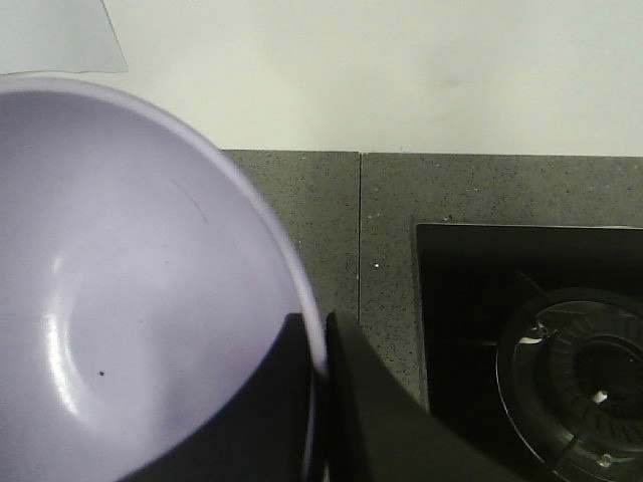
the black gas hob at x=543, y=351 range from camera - 41.9 cm
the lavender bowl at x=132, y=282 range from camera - 15.8 cm
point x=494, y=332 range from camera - 44.9 cm
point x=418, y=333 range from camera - 45.6 cm
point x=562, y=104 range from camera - 51.0 cm
